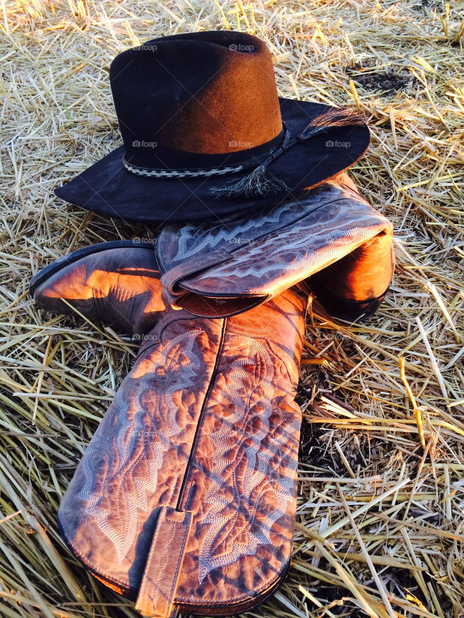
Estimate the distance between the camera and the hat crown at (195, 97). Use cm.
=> 71.0cm
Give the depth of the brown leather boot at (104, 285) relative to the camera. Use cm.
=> 76.5cm
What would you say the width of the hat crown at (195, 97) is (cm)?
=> 17.8cm
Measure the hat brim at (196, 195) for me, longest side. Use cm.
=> 36.0cm
